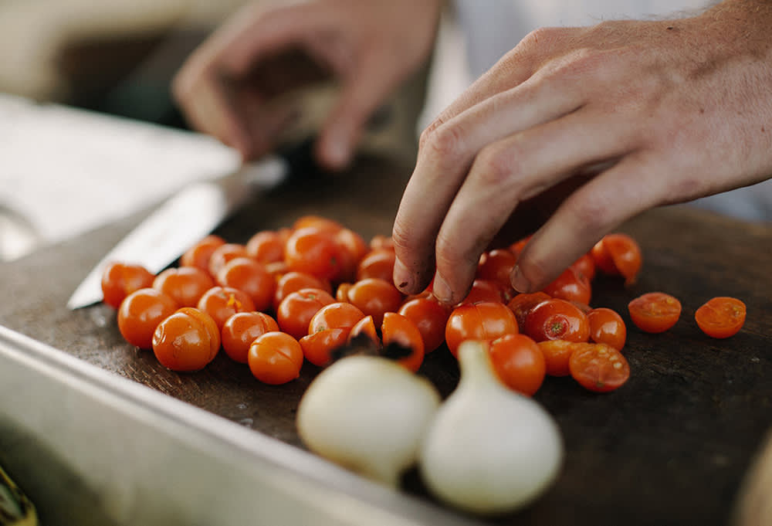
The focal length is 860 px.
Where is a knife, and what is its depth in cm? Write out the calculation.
Position in the image: (194, 217)
Edge pixels: (67, 303), (313, 140)
Apparent span = sqrt((313 - 67)^2 + (303 - 140)^2) = 295 px
Actual span: about 16.3 cm
Depth = focal length * actual span / apparent span = 860 * 16.3 / 295 = 47.5 cm
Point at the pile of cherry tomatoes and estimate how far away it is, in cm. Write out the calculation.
Position in the image: (361, 299)
Edge pixels: (106, 294), (741, 322)
Apparent span = sqrt((741 - 106)^2 + (322 - 294)^2) = 636 px
Actual span: about 25.0 cm
Depth = focal length * actual span / apparent span = 860 * 25.0 / 636 = 33.8 cm
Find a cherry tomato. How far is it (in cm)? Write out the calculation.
Position in the image: (479, 324)
Edge pixels: (445, 332), (514, 314)
Apparent span = sqrt((514 - 445)^2 + (332 - 314)^2) = 71 px
Actual span: about 2.6 cm
Depth = focal length * actual span / apparent span = 860 * 2.6 / 71 = 31.5 cm
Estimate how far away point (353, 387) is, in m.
0.249
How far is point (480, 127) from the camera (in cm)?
28.9
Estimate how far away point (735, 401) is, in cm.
29.9
